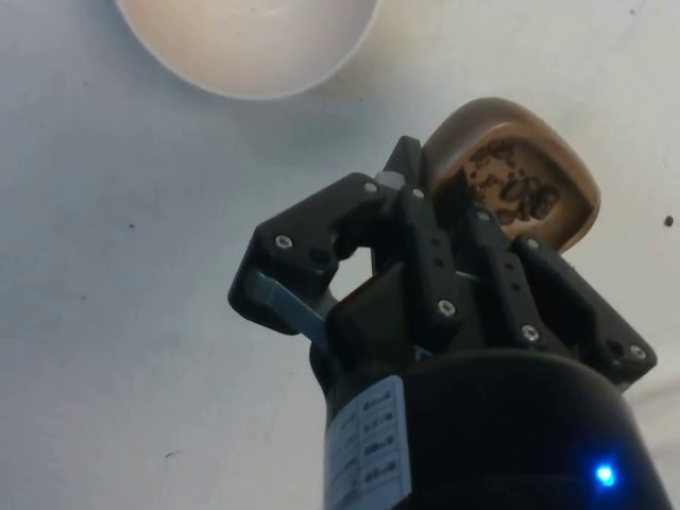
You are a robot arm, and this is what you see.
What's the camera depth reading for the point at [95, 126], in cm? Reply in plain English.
37.0cm from the camera.
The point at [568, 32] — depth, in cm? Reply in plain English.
Approximately 37.0cm.
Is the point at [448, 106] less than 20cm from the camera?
no
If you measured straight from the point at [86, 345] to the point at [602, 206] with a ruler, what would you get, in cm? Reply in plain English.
They're about 37.3cm apart.
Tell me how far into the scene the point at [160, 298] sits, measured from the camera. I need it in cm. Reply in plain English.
Roughly 44.5cm from the viewpoint.
